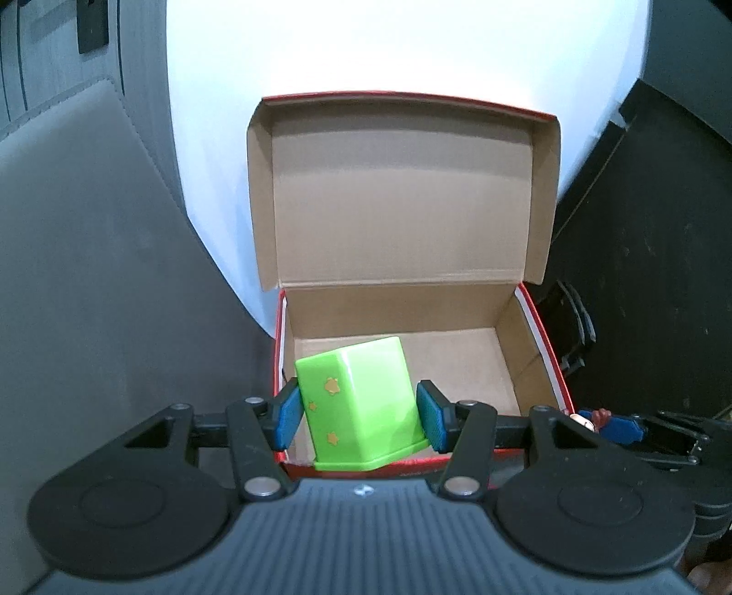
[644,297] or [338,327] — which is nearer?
[644,297]

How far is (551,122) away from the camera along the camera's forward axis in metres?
0.313

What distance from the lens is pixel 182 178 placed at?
0.425 meters

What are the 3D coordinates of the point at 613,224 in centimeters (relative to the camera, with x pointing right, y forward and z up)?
(34.1, 36.6, 11.2)

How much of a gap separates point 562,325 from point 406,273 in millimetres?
219

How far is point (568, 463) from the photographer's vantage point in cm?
6.1

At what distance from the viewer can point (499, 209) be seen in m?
0.380

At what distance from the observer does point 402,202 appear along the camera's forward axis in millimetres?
385

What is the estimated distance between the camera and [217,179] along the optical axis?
440 mm

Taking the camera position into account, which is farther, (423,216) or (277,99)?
(423,216)

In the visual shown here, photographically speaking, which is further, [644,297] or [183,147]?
[183,147]

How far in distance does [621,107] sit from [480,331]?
39.2 cm

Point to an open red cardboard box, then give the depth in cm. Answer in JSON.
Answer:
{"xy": [539, 339], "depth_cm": 38.4}

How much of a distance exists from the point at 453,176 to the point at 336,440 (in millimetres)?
334

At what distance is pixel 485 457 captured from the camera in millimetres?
72

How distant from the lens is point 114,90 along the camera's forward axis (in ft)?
0.572

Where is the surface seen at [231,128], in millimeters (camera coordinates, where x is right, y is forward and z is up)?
(-165, 384, 231)

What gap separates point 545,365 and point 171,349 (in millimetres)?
393

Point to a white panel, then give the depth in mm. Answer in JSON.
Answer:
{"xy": [366, 46], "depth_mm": 298}
